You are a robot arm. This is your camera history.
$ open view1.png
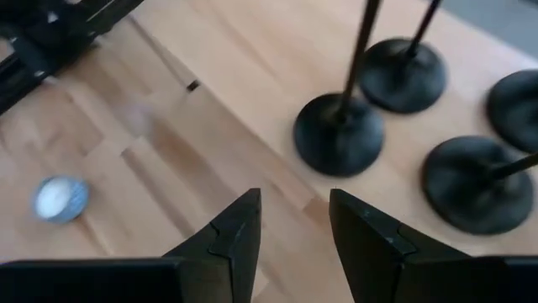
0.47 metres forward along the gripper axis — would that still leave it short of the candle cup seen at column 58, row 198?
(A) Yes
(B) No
B
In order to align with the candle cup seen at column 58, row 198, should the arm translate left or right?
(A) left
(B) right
A
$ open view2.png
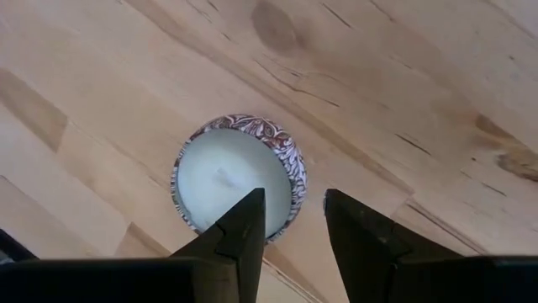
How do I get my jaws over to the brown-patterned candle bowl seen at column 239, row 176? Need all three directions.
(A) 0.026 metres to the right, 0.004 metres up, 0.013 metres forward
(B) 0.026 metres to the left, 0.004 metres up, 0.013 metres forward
B
